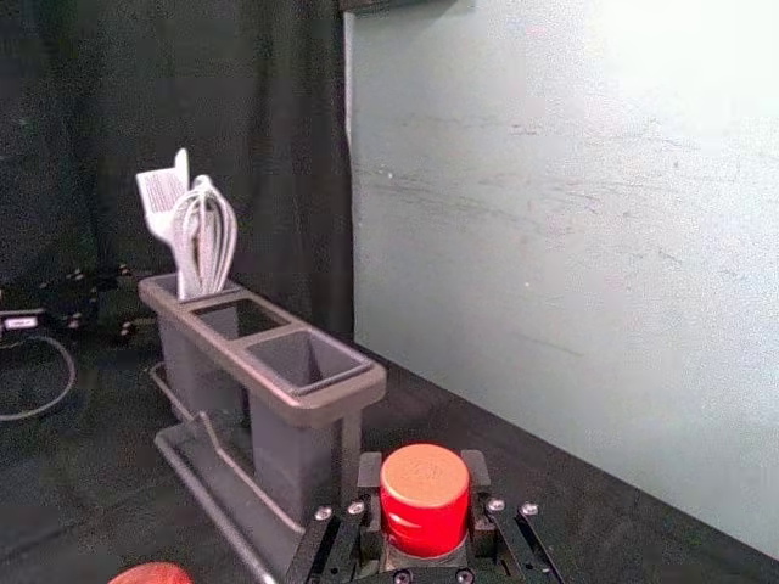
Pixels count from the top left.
- How wide do my fingers need to spread to hold the red cap at pixel (426, 477)? No need to be exact.
- 2 centimeters
- Along the viewing direction, how far away is the red cap at pixel (426, 477)?
A) 7 centimeters
B) 13 centimeters
- B)
